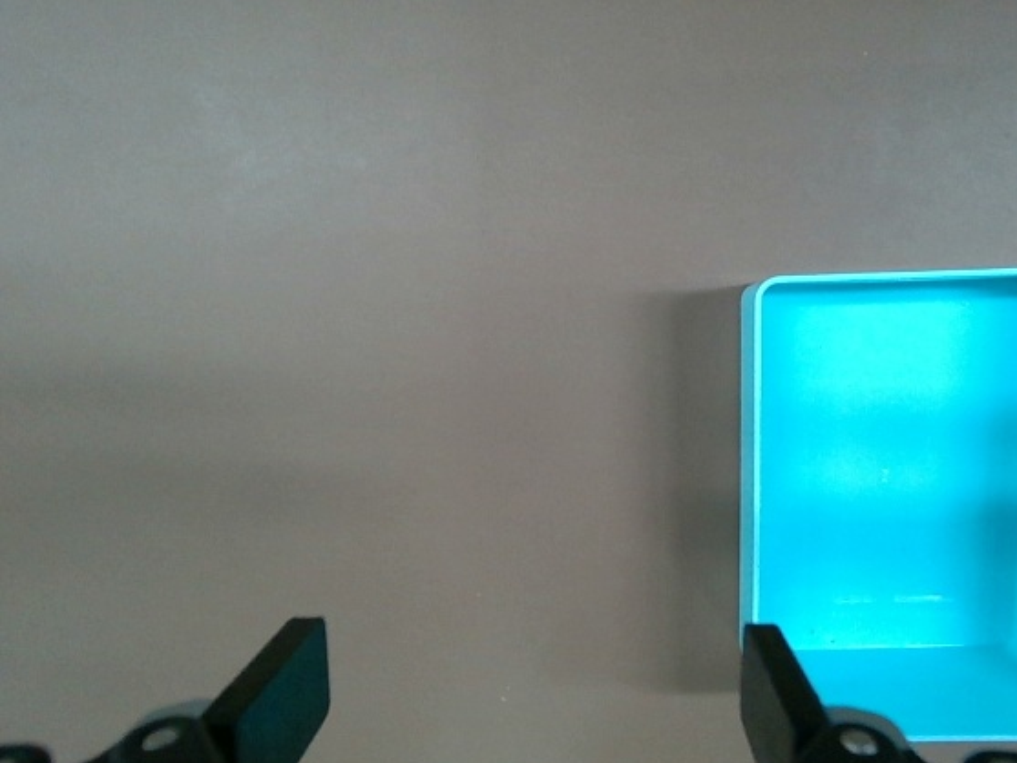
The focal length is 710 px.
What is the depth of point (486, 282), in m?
0.534
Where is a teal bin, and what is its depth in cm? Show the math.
Location: (943, 422)
Edges: (949, 271), (949, 740)
Size in pixels = 740 - 271 = 469 px
Physical size: about 32.9 cm
Distance = focal length * physical size / size in pixels = 710 * 32.9 / 469 = 49.8 cm
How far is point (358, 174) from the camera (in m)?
0.523
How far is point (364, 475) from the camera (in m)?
0.564
